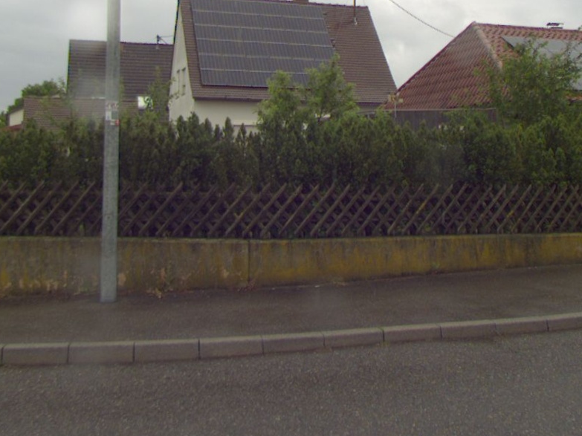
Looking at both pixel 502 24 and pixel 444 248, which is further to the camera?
pixel 502 24

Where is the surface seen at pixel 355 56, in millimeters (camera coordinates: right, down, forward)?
(2932, -7089, 33139)

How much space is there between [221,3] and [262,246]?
2685 centimetres

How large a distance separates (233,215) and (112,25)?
2.27m

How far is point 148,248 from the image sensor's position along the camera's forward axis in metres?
7.77

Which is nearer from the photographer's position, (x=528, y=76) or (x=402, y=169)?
(x=402, y=169)

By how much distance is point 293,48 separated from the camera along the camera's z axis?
32.3 metres

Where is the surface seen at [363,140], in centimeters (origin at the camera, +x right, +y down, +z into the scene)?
(81, -84, 827)

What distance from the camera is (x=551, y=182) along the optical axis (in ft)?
30.3

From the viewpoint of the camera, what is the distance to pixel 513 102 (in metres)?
14.4

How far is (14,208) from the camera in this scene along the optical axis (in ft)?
26.1

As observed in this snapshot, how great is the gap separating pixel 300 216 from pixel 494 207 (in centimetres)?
269

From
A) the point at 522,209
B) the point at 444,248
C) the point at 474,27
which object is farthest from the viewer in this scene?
the point at 474,27

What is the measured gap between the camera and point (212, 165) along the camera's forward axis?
8.13m

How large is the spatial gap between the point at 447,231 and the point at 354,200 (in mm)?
1286

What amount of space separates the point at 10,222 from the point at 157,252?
166cm

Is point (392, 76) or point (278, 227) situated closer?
point (278, 227)

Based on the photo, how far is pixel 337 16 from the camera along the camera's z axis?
3439 centimetres

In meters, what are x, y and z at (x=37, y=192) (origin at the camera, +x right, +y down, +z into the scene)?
(-2.69, -0.26, 7.74)

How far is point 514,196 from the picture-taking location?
903cm

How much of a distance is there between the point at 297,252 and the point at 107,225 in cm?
203

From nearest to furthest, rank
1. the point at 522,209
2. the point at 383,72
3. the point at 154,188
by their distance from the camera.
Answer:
the point at 154,188 < the point at 522,209 < the point at 383,72

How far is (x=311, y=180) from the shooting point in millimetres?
8304
